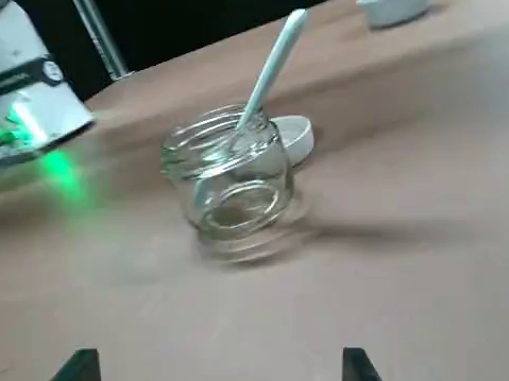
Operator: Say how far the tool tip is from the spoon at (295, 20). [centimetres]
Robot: 17.1 centimetres
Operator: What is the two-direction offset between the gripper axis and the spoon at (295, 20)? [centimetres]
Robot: 3.4 centimetres to the right, then 14.6 centimetres up
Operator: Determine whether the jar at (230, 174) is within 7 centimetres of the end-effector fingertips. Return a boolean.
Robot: false
